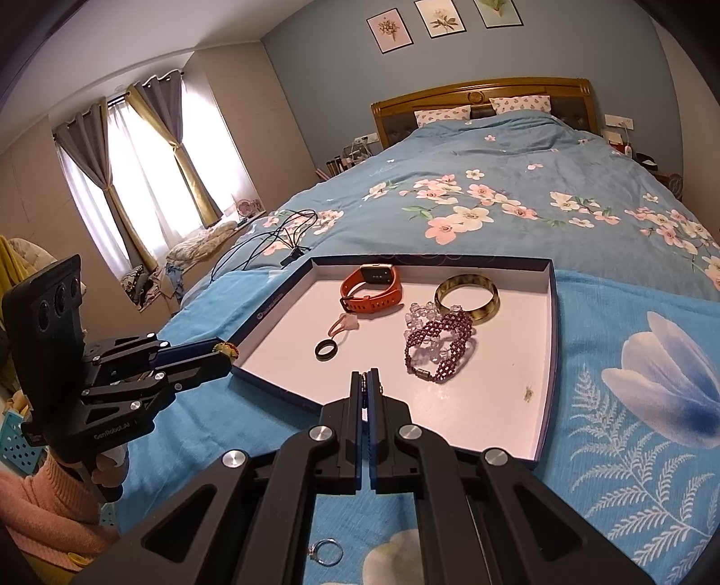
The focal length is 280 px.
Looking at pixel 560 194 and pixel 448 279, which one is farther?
pixel 560 194

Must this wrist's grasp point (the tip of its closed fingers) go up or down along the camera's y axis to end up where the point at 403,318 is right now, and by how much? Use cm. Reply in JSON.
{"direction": "up", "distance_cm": 3.0}

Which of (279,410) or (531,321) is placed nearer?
(531,321)

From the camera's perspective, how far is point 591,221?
0.419 metres

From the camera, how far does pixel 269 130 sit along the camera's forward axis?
2198mm

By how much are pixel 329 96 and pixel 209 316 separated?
8.663 ft

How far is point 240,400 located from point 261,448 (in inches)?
2.67

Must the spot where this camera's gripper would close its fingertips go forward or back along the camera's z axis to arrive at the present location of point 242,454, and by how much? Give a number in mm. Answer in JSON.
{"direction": "back", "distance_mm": 63}

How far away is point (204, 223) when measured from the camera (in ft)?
7.328

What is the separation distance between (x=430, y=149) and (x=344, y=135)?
4.873 ft

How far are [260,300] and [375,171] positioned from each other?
1.072 meters

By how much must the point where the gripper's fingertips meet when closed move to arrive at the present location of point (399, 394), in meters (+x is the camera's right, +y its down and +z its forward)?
(0.027, 0.026, 0.071)

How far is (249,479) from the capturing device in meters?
0.063

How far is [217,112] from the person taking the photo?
1749 millimetres

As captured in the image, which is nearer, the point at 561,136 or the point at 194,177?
the point at 561,136

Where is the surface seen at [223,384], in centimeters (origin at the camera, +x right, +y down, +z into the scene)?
(-15.4, 8.1, 27.5)

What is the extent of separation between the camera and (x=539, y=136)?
41.55 inches

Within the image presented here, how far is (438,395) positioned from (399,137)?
2.353m

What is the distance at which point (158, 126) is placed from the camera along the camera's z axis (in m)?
1.536

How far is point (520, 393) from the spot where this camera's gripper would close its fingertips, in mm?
116

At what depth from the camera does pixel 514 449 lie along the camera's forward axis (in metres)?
0.136

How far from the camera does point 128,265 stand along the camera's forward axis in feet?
5.517

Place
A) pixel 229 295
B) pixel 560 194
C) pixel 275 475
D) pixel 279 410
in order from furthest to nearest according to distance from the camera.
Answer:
pixel 560 194 → pixel 229 295 → pixel 279 410 → pixel 275 475

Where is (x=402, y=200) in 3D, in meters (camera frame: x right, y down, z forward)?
(0.097, -0.264, 0.618)

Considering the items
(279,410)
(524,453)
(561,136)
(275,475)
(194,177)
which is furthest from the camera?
(194,177)

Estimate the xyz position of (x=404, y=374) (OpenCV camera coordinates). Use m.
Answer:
(0.034, 0.050, 0.213)

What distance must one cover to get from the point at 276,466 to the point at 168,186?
9.114ft
